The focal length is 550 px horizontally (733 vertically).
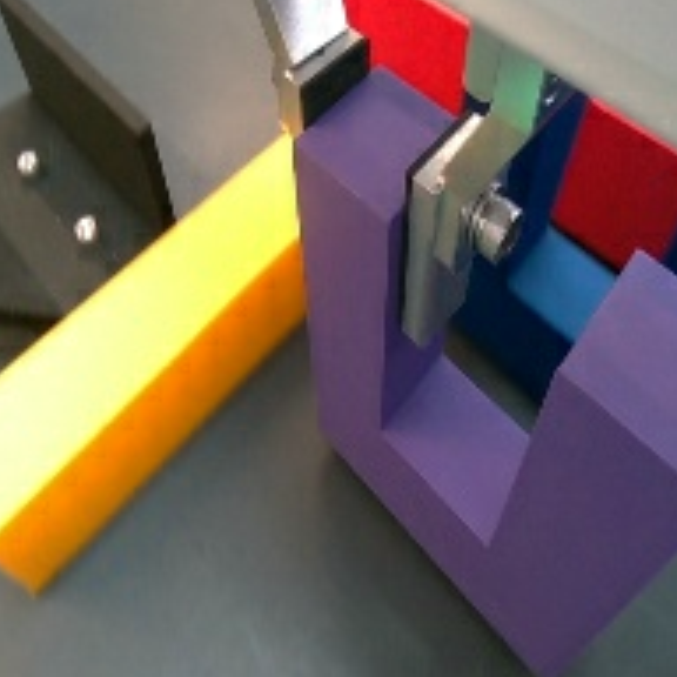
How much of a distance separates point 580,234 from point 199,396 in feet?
0.581

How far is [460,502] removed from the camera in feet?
0.543

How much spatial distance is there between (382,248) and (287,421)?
0.334ft

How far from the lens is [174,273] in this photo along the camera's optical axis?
0.203m

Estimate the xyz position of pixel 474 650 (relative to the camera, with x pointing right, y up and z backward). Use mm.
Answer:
(45, -78, -177)

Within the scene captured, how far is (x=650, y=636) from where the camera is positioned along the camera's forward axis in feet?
0.584

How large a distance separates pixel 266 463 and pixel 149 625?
5.8 cm

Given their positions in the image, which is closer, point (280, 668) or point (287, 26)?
point (287, 26)

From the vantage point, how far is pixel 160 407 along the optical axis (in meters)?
0.193

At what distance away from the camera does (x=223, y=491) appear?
204 millimetres

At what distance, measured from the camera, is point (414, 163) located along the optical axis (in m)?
0.124

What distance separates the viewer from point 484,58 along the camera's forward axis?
0.116 m

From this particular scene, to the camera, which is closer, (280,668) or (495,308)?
(280,668)

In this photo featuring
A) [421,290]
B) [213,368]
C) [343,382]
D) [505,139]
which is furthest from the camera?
[213,368]

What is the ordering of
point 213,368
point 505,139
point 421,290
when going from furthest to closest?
1. point 213,368
2. point 421,290
3. point 505,139

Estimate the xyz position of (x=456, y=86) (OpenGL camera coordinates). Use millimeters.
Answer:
(56, 89, -262)

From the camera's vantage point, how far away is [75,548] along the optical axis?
0.629 feet

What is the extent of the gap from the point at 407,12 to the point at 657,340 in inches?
7.73

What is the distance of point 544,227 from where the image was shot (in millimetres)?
207

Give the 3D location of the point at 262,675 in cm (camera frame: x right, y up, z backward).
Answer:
(-2.5, -8.2, -17.5)

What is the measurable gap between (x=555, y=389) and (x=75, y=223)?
228 millimetres

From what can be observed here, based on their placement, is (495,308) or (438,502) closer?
(438,502)

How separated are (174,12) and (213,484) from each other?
24.6 cm
